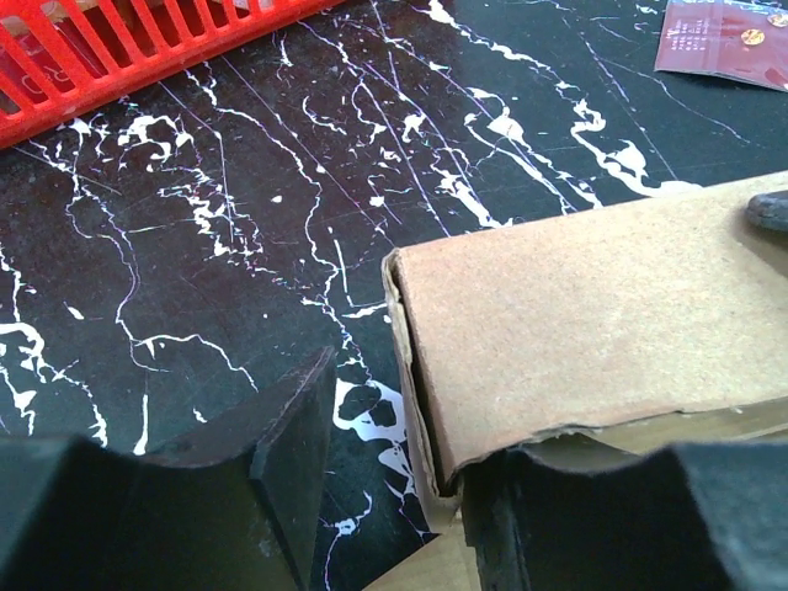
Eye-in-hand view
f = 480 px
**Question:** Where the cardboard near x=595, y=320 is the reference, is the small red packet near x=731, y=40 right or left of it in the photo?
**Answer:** right

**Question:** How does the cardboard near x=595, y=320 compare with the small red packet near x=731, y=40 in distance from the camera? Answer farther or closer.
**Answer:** closer

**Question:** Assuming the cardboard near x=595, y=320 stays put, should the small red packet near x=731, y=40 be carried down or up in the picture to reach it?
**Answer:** down

